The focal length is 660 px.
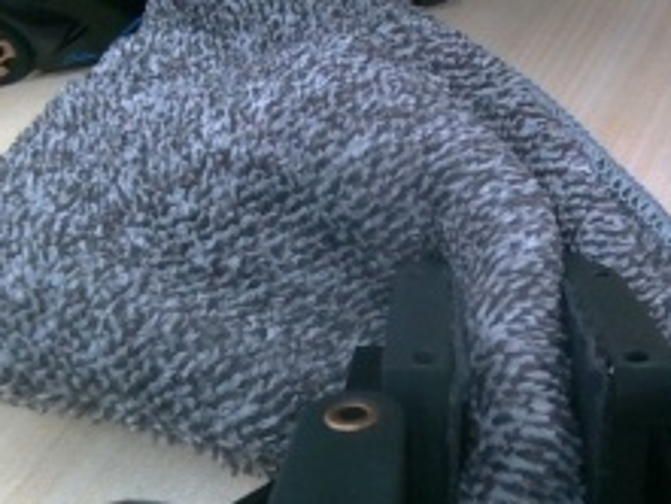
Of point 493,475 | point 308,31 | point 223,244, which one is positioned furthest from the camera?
point 308,31

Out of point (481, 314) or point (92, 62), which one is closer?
point (481, 314)

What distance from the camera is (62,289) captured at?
0.093 metres

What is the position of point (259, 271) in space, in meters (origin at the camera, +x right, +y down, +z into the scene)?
(-0.010, 0.003, 0.096)

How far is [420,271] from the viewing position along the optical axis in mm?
91

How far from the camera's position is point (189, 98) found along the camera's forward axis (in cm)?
10.6

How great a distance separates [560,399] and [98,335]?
6.0 centimetres

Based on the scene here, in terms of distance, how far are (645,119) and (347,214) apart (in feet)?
0.297

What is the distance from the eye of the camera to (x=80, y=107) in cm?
10.7

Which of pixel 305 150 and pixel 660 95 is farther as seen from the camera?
pixel 660 95

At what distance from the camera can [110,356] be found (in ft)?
0.297

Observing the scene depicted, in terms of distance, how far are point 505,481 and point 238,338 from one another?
0.132 ft

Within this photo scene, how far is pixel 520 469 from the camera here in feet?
0.241

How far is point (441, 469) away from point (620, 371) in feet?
0.074

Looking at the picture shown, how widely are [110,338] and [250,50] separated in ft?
0.183

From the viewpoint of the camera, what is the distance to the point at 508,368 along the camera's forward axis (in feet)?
0.261

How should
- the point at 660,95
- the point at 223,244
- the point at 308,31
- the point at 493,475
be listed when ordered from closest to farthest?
the point at 493,475, the point at 223,244, the point at 308,31, the point at 660,95

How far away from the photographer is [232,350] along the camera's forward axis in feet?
0.300

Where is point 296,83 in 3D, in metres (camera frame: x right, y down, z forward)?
(-0.006, -0.026, 0.105)

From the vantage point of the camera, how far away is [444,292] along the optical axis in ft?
0.281

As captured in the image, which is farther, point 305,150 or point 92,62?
point 92,62

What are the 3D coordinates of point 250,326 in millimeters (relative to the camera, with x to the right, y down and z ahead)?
(-11, 10, 93)

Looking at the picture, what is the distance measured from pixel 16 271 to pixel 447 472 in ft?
0.204
